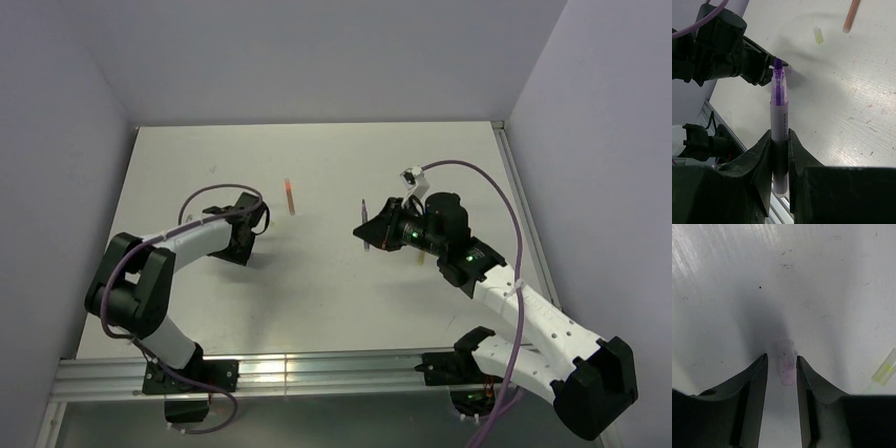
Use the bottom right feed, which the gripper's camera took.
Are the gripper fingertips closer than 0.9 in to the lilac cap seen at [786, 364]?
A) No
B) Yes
B
